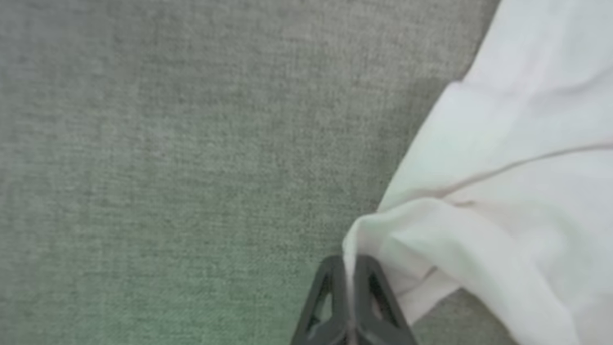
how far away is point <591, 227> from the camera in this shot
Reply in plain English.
90 millimetres.
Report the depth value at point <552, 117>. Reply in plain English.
About 95 millimetres.
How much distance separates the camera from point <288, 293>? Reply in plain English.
106 millimetres from the camera.
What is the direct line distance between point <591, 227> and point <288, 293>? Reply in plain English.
About 78 millimetres.
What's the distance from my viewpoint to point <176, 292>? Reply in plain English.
Depth: 106 millimetres.
